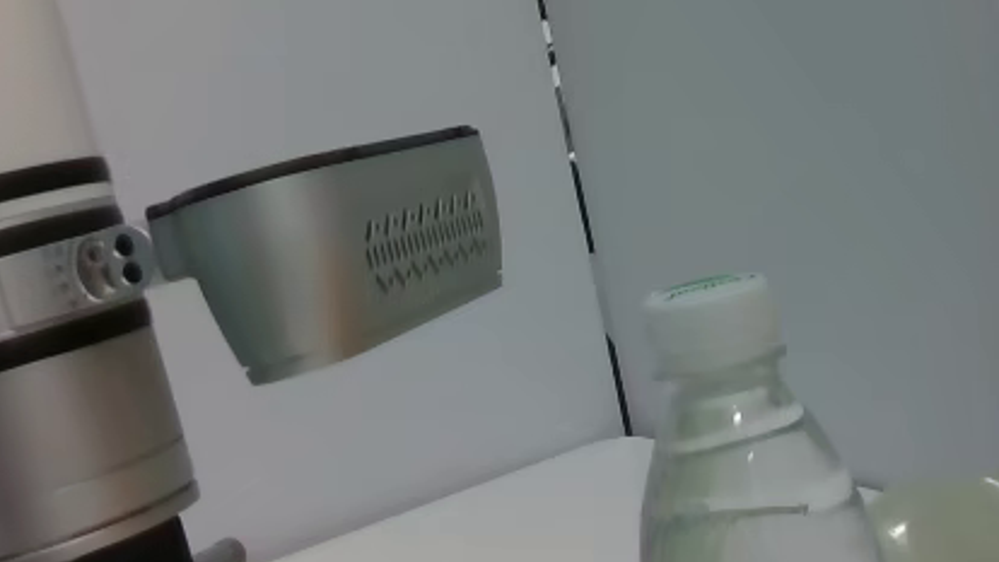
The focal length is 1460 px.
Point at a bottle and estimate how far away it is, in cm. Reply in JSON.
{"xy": [758, 555], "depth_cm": 33.7}
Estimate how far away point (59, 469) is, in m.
0.317
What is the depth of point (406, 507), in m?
0.872
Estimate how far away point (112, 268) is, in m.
0.334
